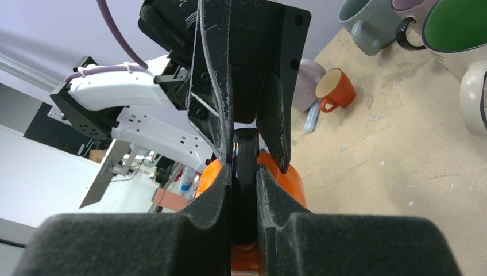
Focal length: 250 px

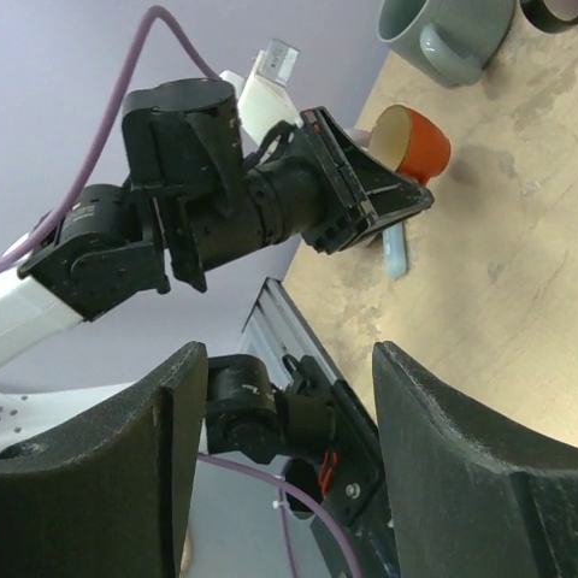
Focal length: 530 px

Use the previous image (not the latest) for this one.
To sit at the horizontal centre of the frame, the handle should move left.
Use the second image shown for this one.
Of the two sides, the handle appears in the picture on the right.
